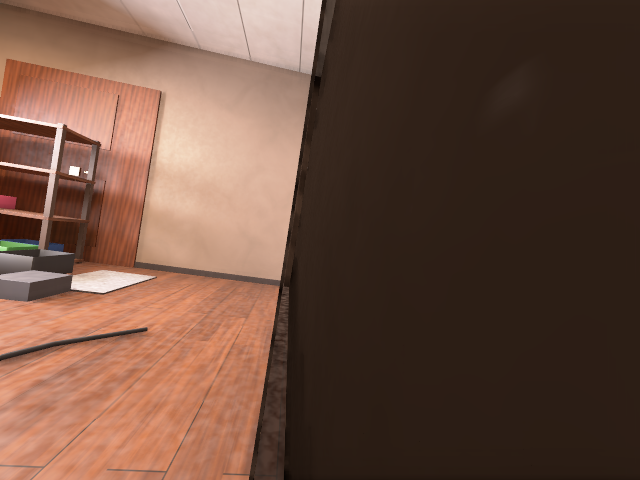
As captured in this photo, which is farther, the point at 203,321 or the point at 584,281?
the point at 203,321

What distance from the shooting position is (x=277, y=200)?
3.118 m

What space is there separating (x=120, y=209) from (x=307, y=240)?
2.867m

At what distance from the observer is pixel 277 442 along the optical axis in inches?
30.44

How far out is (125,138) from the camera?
113.35 inches

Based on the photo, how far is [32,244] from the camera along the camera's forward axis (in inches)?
95.85

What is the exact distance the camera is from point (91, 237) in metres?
2.839

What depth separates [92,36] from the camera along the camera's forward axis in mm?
2846

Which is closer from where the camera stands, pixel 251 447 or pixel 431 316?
pixel 431 316

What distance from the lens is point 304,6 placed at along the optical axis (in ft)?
7.331

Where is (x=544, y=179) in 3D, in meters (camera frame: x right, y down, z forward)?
(0.074, -0.020, 0.082)

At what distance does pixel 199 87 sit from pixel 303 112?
1.269 meters

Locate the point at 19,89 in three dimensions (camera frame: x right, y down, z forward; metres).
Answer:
(-3.302, -1.654, 2.733)

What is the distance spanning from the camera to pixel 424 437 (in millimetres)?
123

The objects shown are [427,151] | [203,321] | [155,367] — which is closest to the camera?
[427,151]

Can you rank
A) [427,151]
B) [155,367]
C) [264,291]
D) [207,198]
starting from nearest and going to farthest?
[427,151] → [155,367] → [264,291] → [207,198]

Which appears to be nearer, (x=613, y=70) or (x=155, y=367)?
(x=613, y=70)

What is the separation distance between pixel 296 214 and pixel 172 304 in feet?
5.632

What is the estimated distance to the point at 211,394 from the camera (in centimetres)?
94.5

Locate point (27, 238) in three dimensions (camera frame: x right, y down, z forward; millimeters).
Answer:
(-3265, -17, 2776)

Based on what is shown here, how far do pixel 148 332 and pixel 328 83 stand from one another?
1.699m

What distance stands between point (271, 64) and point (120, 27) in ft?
5.611

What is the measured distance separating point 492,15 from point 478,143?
0.064 metres
